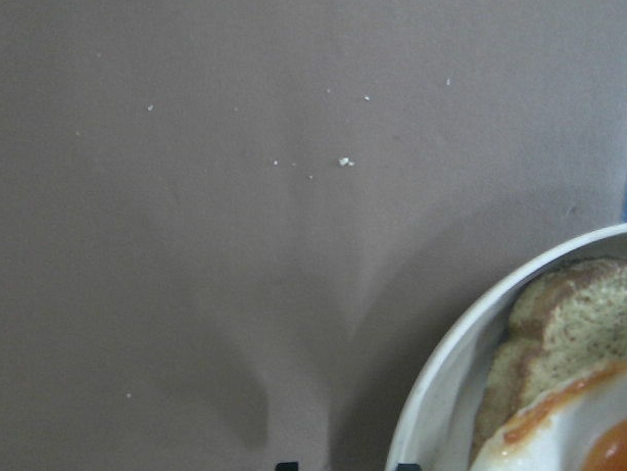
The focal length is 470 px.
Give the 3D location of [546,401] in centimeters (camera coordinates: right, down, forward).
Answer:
(7.3, 5.2, 14.8)

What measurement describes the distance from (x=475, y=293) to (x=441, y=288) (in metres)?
0.014

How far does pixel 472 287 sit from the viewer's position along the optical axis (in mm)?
181

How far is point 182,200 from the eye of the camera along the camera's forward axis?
159 millimetres

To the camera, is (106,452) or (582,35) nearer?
(106,452)

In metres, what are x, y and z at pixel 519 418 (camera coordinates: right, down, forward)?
(0.064, 0.057, 0.148)

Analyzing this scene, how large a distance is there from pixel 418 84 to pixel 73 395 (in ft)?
0.525

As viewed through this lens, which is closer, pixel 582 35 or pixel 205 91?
pixel 205 91

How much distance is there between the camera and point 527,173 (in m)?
0.183

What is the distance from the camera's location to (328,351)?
17.1 centimetres

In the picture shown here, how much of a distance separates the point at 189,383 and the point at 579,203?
0.534 ft

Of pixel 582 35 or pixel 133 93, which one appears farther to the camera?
pixel 582 35

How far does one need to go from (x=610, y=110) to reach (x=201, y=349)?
0.597 ft

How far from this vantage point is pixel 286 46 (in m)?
0.163

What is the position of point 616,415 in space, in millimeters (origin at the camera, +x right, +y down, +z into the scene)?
(97, 57, 151)

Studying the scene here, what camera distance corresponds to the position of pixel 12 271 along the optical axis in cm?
15.0

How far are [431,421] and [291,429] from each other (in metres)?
0.049

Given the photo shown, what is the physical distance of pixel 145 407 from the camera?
0.526ft

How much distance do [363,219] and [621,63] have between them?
0.124 metres

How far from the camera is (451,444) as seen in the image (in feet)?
0.519

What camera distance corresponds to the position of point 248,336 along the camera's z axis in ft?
0.544
